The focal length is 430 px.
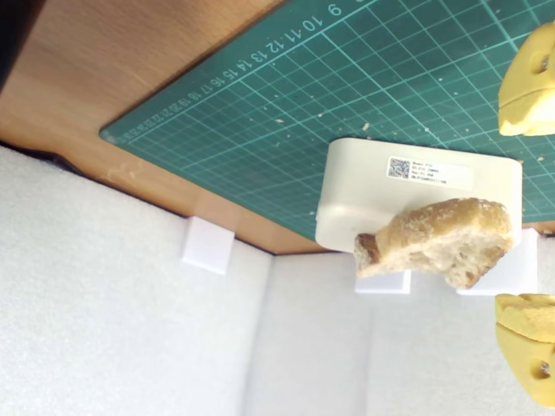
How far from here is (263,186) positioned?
453 mm

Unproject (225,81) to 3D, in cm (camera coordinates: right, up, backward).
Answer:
(-3.6, 8.8, -29.9)

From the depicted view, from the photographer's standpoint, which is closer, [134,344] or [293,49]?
[293,49]

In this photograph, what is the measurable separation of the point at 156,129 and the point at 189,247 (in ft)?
0.821

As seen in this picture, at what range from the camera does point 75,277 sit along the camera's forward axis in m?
0.500

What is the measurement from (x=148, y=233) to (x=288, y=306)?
231mm

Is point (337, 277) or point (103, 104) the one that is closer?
point (103, 104)

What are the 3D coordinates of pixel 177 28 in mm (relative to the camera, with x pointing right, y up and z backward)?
(-61, 110, -265)

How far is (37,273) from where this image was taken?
476 mm

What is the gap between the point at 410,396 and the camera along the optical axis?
0.466 meters

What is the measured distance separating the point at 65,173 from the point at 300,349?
1.250 feet

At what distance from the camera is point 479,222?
24.2cm

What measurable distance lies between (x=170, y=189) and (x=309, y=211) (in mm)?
173

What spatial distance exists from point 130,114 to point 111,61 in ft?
0.210

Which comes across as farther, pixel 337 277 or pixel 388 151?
pixel 337 277

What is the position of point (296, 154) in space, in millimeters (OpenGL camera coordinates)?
(16, 47, -371)

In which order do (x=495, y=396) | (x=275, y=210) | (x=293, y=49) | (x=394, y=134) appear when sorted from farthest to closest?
(x=275, y=210)
(x=495, y=396)
(x=394, y=134)
(x=293, y=49)

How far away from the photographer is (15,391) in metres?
0.445

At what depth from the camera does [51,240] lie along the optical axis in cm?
49.0

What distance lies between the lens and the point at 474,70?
0.243 m

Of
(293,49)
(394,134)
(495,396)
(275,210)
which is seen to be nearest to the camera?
(293,49)

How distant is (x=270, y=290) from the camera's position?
673mm

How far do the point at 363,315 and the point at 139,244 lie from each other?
0.996 ft
